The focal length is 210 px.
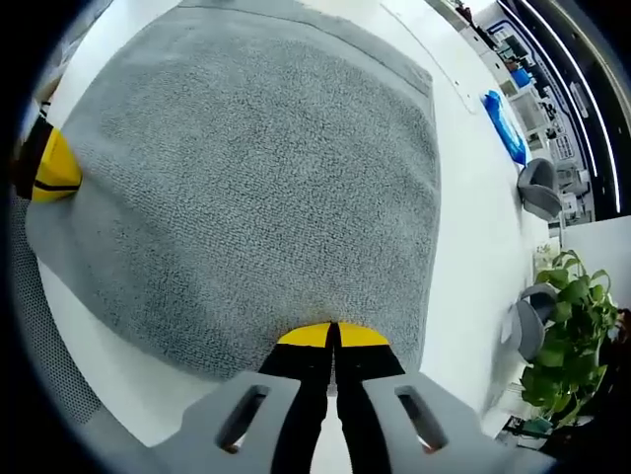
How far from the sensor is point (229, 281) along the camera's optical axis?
100 mm

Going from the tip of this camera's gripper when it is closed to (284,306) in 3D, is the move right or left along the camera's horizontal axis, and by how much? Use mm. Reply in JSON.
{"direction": "left", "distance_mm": 35}

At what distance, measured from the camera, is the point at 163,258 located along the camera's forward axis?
0.09 metres

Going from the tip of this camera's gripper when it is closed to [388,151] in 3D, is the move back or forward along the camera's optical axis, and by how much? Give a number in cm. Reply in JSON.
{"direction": "forward", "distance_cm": 2.1}

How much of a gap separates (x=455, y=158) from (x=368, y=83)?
0.403ft

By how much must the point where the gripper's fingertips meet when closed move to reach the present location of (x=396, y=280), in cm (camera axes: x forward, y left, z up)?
(0.9, -3.7, 2.0)

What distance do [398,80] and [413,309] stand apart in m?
0.22

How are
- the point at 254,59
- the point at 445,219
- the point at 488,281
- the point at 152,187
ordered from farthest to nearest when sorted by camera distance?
1. the point at 488,281
2. the point at 445,219
3. the point at 254,59
4. the point at 152,187

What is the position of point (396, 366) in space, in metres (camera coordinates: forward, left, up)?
(0.065, -0.027, -0.053)

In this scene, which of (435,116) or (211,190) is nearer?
(211,190)

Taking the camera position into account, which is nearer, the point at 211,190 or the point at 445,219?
the point at 211,190

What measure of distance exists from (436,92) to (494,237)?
0.21m

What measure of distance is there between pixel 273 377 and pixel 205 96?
0.538 ft

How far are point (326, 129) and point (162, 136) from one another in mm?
112

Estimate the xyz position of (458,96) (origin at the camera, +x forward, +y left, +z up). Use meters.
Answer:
(0.230, -0.211, 0.213)

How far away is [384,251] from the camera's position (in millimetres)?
136

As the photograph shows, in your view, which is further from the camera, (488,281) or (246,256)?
(488,281)

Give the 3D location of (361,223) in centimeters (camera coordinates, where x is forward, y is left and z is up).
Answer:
(13.3, -2.2, 0.4)

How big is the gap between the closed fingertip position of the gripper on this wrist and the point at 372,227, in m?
0.06

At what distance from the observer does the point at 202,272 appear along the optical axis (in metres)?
0.10

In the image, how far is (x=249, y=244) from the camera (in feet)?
0.35

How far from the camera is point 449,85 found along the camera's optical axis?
0.735 feet

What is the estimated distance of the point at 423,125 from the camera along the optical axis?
16.9cm

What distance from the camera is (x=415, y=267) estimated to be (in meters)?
0.14

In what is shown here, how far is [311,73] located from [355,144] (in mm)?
72

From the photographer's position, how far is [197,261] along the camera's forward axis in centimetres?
9.5

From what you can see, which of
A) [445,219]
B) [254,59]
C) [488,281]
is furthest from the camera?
[488,281]
